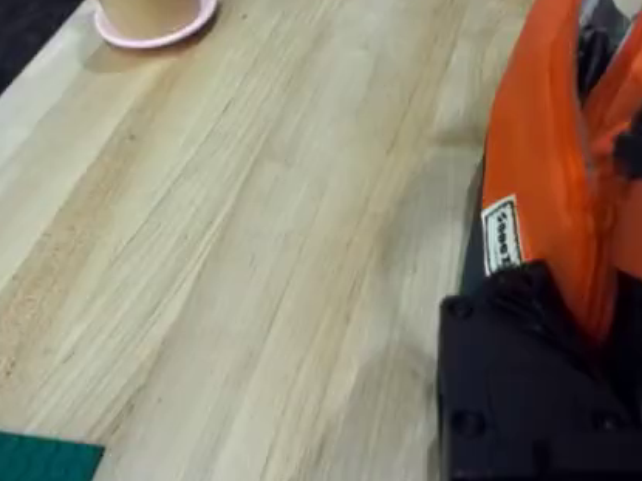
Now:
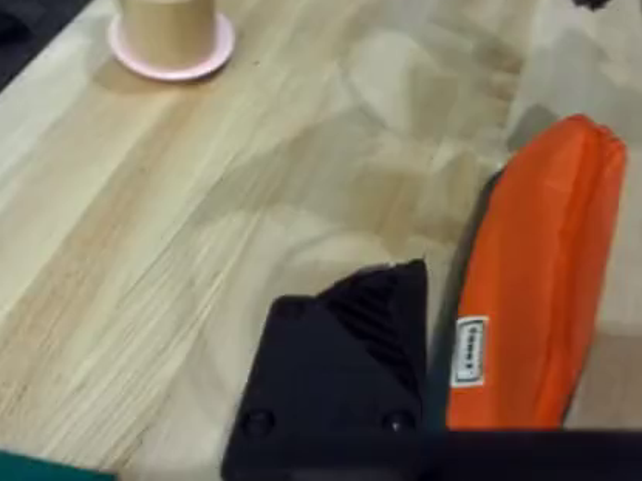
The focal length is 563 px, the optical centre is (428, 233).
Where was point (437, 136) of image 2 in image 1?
[450, 41]
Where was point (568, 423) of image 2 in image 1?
out of view
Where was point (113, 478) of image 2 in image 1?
[100, 451]
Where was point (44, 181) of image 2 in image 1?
[37, 164]
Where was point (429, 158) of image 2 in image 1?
[443, 65]
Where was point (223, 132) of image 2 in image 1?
[213, 85]
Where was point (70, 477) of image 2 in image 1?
[55, 451]
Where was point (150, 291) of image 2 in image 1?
[141, 250]
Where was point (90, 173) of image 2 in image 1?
[82, 149]
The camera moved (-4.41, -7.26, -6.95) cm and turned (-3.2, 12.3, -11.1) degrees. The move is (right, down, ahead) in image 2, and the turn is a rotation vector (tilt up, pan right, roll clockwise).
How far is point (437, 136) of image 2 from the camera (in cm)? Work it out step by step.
In image 1: (450, 41)
Lens distortion: small
Without the rotation = (450, 41) rotated by (3.2, -12.3, 11.1) degrees = (369, 0)
Parallax in y = 0 - 136 = -136 px
Pixels from centre = 0 - 233 = -233 px
Depth = (focal length * move down - pixels from centre * move ahead) / parallax = (563 * (-7.26) - (-233) * (-6.95)) / (-136) = (-4087.38 - 1619.35) / (-136) = -5706.73 / (-136) = 42.0 cm
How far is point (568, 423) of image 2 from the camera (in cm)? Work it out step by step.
In image 1: out of view, so can't triangulate
Depth: about 34.1 cm
